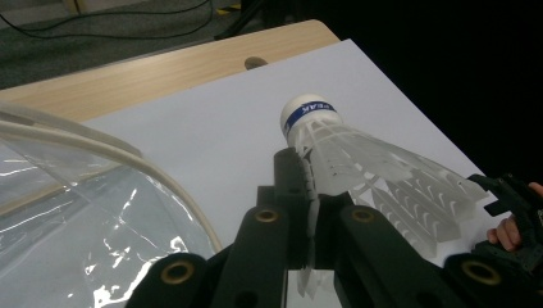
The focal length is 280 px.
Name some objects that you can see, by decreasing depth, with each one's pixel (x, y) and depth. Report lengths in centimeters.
1. white paper sheet: [219, 140]; 40.8 cm
2. clear plastic bag: [83, 217]; 30.9 cm

